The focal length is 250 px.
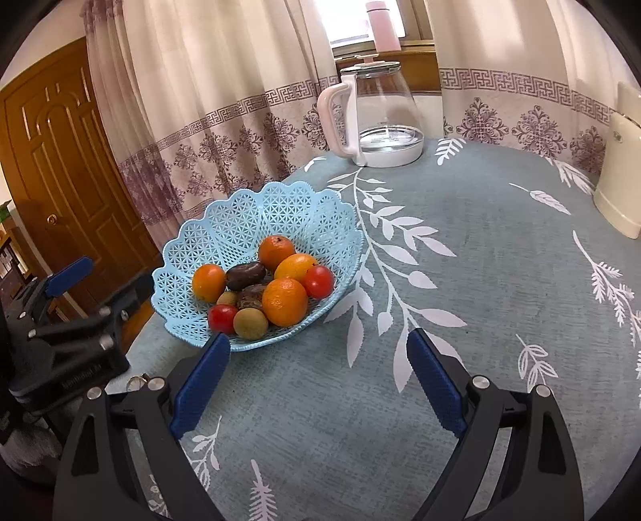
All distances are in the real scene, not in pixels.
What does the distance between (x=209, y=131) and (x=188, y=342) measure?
38.78 inches

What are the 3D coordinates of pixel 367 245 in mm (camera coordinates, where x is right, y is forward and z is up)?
(55, 269, 21)

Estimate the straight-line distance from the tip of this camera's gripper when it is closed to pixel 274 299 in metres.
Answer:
0.07

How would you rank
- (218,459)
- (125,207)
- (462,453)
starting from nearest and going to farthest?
(462,453) → (218,459) → (125,207)

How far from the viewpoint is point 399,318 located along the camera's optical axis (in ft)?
0.64

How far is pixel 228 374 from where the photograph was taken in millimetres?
188

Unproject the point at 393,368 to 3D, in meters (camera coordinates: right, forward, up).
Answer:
(0.056, 0.166, -0.077)

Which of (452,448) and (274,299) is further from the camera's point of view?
(274,299)

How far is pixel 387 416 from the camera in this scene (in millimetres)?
139

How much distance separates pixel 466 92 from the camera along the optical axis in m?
0.36

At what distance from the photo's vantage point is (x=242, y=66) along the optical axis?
528 millimetres

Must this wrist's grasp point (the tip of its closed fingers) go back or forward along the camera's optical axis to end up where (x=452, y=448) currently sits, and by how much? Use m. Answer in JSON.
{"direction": "back", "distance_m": 0.021}

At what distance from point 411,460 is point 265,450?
0.10 m

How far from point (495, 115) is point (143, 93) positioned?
1.36m

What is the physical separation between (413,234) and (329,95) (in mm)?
254

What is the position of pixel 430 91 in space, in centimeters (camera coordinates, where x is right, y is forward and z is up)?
(27.2, 44.4, 42.0)

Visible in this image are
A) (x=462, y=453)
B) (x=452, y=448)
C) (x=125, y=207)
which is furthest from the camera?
(x=125, y=207)

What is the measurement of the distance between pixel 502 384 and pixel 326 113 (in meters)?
0.41

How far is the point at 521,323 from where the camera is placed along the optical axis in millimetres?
153

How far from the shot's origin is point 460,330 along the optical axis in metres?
0.17

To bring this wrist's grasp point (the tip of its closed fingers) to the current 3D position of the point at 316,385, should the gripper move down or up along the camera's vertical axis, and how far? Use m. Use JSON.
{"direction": "down", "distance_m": 0.054}

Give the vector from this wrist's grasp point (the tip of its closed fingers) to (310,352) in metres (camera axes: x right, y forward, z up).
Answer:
(-0.008, 0.062, -0.035)

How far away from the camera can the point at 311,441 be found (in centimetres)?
13.8

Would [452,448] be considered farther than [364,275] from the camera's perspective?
No

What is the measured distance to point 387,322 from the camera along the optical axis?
0.640ft

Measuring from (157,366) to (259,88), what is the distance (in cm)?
74.2
